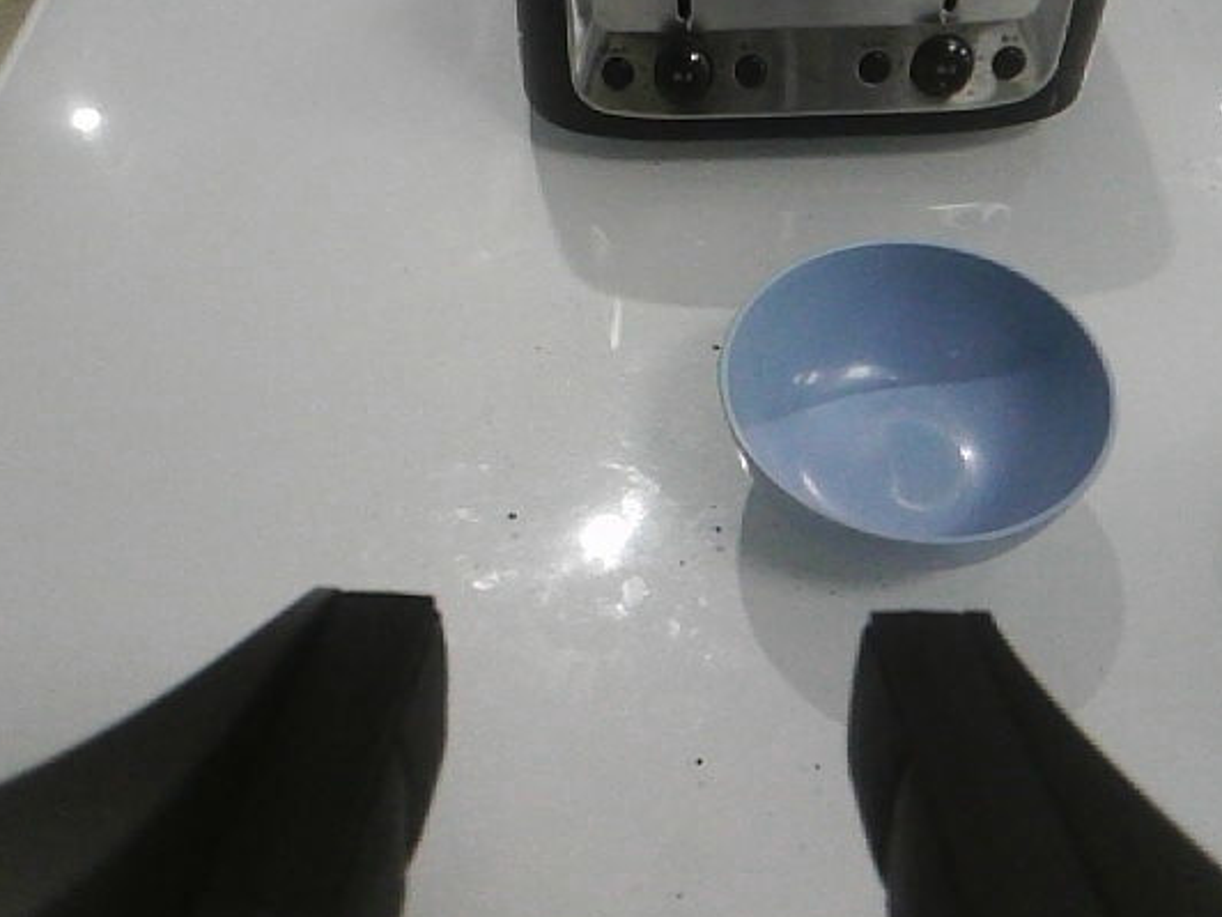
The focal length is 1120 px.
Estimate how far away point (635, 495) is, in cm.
43.3
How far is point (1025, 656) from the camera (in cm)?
38.8
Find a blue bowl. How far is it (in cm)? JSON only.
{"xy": [915, 389], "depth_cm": 45.1}
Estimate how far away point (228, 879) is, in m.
0.079
